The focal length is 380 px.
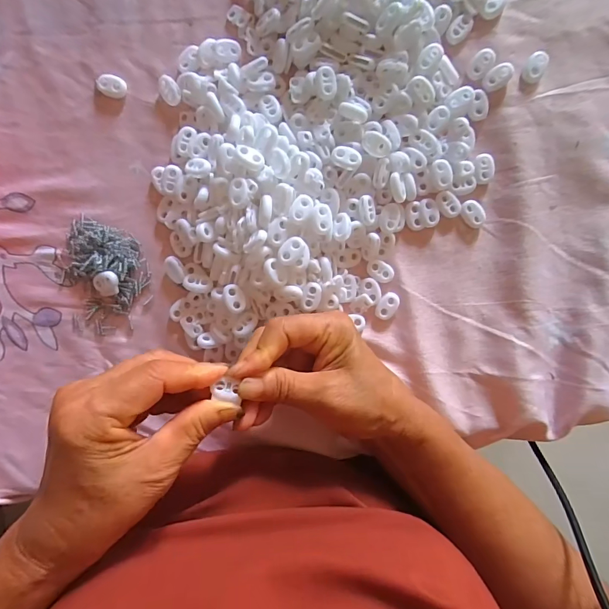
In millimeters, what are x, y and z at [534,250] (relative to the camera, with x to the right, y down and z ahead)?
(179, -42, 300)

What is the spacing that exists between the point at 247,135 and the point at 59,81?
164mm

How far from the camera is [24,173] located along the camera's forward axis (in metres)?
0.309

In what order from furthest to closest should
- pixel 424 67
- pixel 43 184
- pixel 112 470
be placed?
pixel 43 184 > pixel 424 67 > pixel 112 470

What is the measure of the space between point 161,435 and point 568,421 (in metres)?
0.304

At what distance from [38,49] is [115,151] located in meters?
0.097

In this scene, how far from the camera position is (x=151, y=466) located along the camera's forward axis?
208mm

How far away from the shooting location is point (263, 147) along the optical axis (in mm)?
277

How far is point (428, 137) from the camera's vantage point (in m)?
0.288

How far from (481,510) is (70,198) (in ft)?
1.281

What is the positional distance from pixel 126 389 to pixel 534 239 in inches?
11.99

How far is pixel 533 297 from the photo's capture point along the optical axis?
11.90 inches

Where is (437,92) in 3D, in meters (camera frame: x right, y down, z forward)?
(0.100, -0.158, 0.288)

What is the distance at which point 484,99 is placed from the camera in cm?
29.1

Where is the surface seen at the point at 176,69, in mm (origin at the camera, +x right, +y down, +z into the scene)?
(-99, -181, 296)

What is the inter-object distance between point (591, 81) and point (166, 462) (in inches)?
15.70

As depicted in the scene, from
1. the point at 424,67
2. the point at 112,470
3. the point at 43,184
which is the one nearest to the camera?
the point at 112,470

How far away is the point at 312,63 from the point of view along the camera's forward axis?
0.288m

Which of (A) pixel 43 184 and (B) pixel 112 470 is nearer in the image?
(B) pixel 112 470

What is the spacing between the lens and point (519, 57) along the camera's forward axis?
288 millimetres

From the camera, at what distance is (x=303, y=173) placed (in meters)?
0.277

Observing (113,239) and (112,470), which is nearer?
(112,470)

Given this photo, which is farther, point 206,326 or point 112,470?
point 206,326
